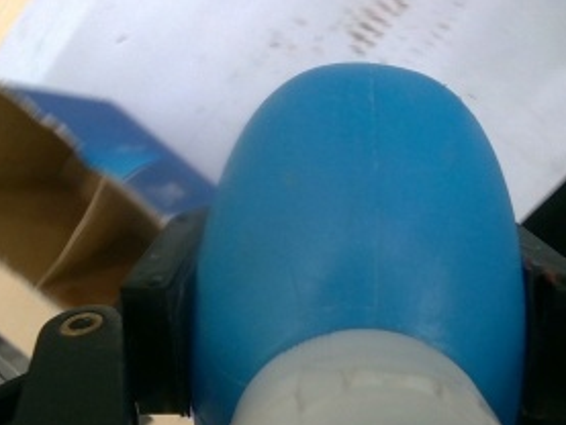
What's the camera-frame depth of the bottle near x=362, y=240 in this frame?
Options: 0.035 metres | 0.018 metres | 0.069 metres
0.069 metres
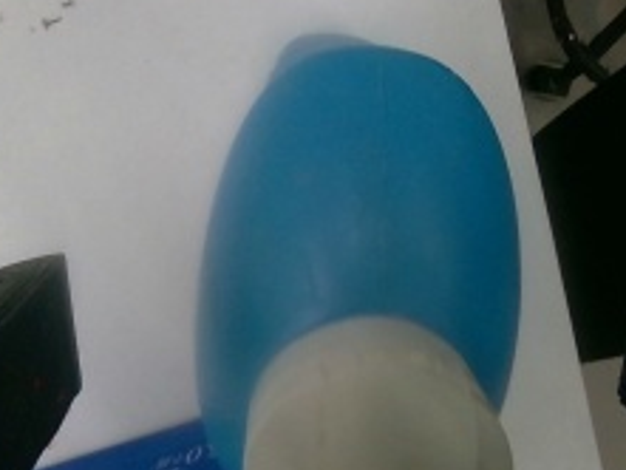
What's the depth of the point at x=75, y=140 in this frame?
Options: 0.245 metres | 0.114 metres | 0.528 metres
0.245 metres
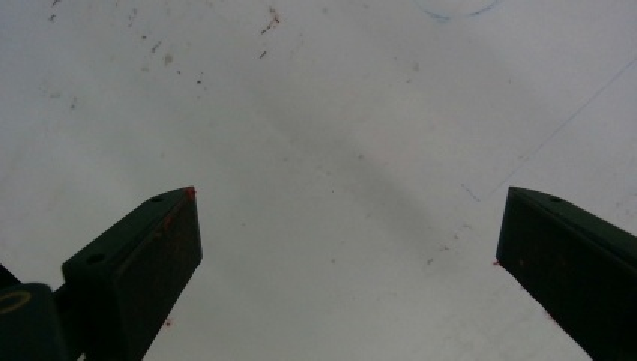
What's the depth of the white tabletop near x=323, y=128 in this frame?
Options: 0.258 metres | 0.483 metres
0.258 metres
